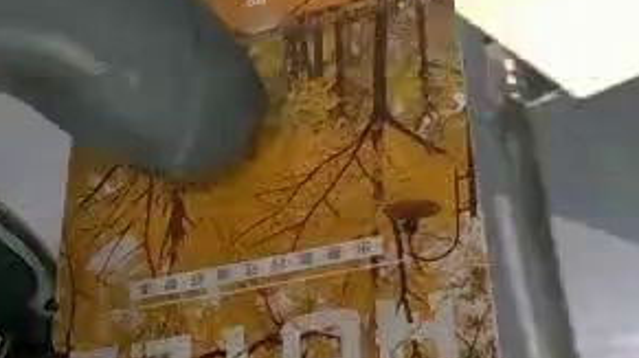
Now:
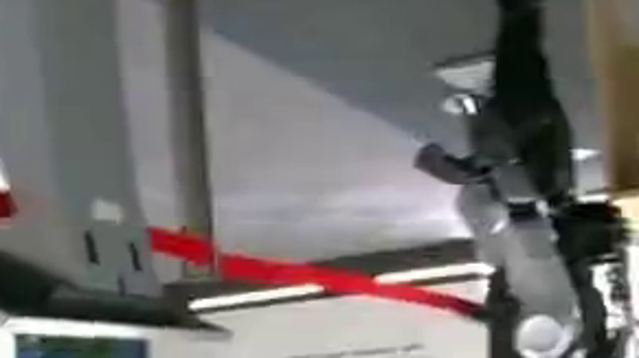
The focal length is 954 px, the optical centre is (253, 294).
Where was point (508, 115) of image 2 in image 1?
out of view
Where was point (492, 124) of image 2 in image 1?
out of view
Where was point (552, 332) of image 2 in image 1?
out of view
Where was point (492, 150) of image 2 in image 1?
out of view
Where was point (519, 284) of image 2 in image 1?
out of view
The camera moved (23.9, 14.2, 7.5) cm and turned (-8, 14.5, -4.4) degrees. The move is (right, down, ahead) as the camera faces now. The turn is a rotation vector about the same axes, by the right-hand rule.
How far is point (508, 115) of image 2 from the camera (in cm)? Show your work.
In image 1: out of view, so can't triangulate
Depth by eye ~ 182.1 cm
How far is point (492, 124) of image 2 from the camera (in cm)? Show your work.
In image 1: out of view, so can't triangulate
Depth by eye ~ 176.7 cm
